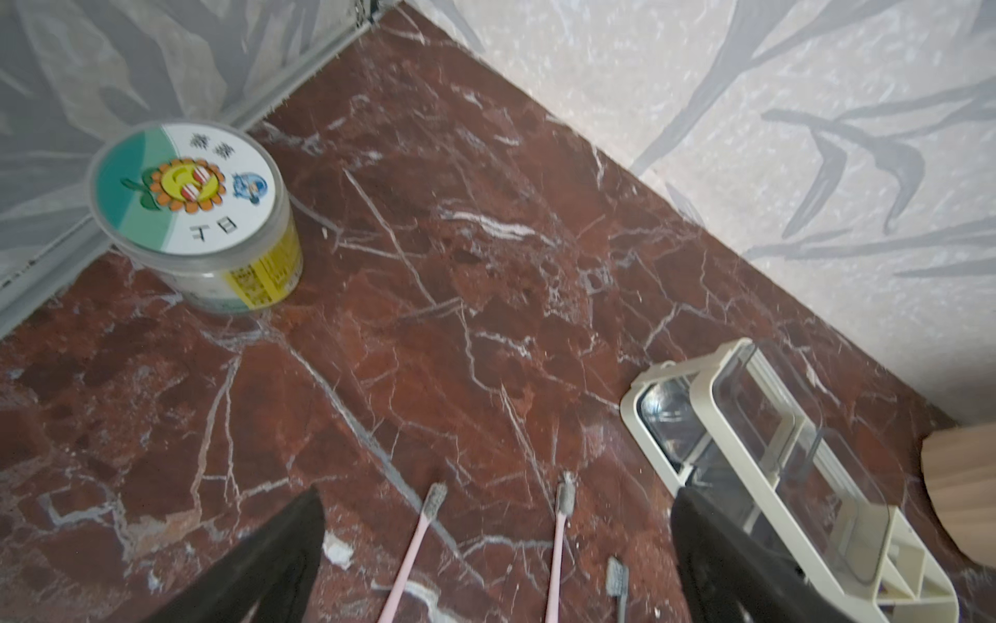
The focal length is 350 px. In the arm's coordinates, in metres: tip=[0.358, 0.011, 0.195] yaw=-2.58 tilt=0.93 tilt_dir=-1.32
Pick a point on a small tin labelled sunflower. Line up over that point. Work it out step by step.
Small tin labelled sunflower: pixel (188, 193)
Spot straight below the gripper: (401, 483)
Gap right in the picture ≈ -0.135 m
Gap up in the picture ≈ 0.133 m
Picture right, in the arm's axes = (cos(yaw), sin(yaw)) = (cos(-2.58), sin(-2.58)) = (-0.846, -0.533)
Picture up, in the arm's axes = (-sin(yaw), cos(yaw)) = (0.533, -0.846)
Move = gap right × picture right + gap up × picture up = -0.135 × (-0.846, -0.533) + 0.133 × (0.533, -0.846) = (0.185, -0.041) m
New position = tip + move = (0.358, 0.011) + (0.185, -0.041) = (0.543, -0.030) m
Length of the move = √(0.185² + (-0.041)²) = 0.189 m
Lined up before moving (within 0.02 m)? 0.189 ≥ 0.02, so no
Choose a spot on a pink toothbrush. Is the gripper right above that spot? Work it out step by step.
Pink toothbrush: pixel (437, 491)
Spot straight below the gripper: (401, 483)
Gap right in the picture ≈ 0.025 m
Gap up in the picture ≈ -0.005 m
Picture right, in the arm's axes = (cos(yaw), sin(yaw)) = (cos(-2.58), sin(-2.58)) = (-0.846, -0.533)
Picture up, in the arm's axes = (-sin(yaw), cos(yaw)) = (0.533, -0.846)
Move = gap right × picture right + gap up × picture up = 0.025 × (-0.846, -0.533) + (-0.005) × (0.533, -0.846) = (-0.024, -0.009) m
New position = tip + move = (0.358, 0.011) + (-0.024, -0.009) = (0.334, 0.002) m
Length of the move = √((-0.024)² + (-0.009)²) = 0.026 m
Lined up (within 0.02 m)? 0.026 ≥ 0.02, so no
